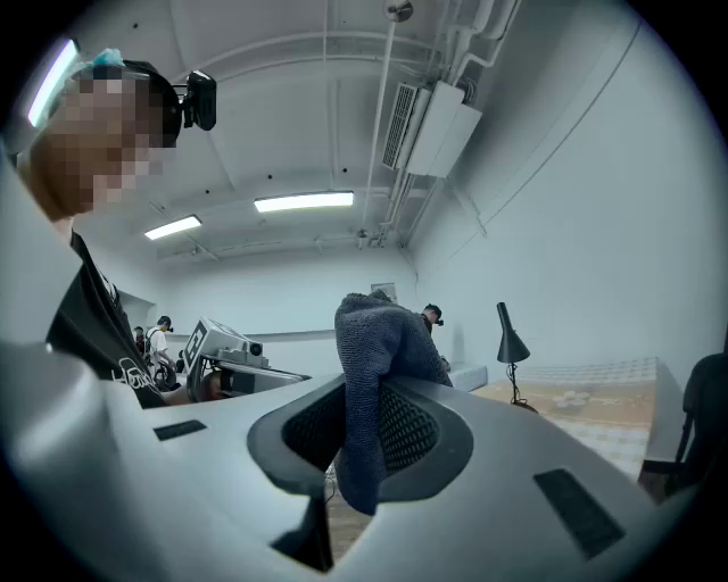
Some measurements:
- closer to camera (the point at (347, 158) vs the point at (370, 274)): point at (347, 158)
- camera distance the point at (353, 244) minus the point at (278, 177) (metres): 1.37
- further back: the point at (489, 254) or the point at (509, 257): point at (489, 254)
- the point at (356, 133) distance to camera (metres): 1.68
